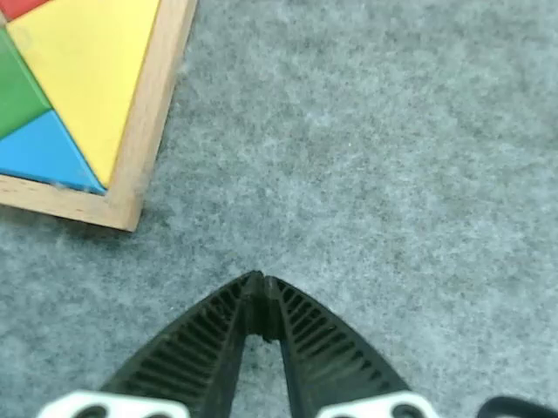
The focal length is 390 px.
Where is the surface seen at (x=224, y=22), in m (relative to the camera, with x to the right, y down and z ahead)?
(-0.025, -0.070, 0.148)

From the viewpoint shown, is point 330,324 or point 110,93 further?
point 110,93

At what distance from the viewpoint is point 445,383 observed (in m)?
0.133

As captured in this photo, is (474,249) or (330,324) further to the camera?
(474,249)

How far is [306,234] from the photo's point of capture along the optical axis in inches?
5.45

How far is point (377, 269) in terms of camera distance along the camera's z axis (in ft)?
0.453

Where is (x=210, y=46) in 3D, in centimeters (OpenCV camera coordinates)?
(-2.9, -6.0, 14.6)

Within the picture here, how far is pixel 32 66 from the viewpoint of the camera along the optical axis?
5.21 inches

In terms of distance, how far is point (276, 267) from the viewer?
13.6 cm

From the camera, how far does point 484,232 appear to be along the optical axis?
0.142 meters

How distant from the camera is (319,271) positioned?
13.7 centimetres

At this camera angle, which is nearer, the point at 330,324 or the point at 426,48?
the point at 330,324

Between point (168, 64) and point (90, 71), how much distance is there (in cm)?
2.6

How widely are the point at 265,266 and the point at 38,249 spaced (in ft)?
0.251

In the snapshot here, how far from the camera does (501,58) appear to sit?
0.498 feet

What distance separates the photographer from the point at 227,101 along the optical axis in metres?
0.144

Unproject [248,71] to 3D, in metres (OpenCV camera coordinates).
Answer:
(-0.015, -0.051, 0.146)

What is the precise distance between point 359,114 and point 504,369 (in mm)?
102

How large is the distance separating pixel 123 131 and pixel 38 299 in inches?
2.45

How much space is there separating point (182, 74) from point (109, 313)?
88 mm

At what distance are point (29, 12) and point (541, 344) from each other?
0.695 ft
